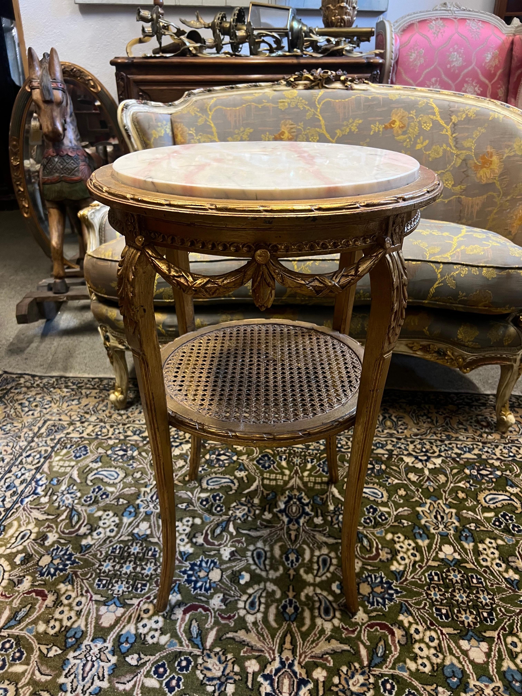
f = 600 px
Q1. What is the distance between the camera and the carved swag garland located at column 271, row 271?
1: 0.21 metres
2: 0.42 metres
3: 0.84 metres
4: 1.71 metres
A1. 3

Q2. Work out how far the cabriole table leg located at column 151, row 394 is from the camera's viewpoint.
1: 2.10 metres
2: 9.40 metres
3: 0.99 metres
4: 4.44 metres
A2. 3

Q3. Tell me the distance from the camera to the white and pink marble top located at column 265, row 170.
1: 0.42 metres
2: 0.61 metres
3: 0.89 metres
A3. 3

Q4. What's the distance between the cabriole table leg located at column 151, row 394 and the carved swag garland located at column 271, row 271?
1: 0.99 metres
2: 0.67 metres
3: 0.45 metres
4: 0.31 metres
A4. 4

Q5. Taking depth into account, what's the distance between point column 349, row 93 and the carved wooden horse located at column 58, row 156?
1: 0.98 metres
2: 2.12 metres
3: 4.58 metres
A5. 1

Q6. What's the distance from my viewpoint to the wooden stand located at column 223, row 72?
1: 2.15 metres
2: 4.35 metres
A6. 1

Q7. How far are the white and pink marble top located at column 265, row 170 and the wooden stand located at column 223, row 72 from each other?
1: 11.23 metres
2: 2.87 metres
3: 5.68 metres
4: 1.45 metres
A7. 4

